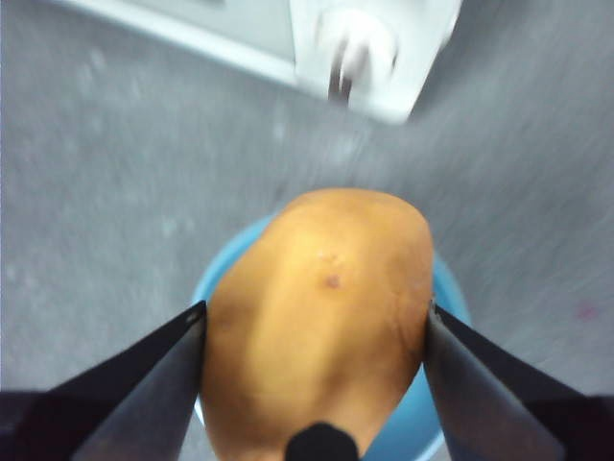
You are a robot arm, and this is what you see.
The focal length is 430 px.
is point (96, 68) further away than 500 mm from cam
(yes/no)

No

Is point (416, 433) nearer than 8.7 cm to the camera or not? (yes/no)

No

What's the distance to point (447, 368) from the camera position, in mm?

107 mm

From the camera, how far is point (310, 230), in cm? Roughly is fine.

11 cm

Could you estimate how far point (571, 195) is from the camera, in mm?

253 mm

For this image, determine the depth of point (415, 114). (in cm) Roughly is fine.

27 cm

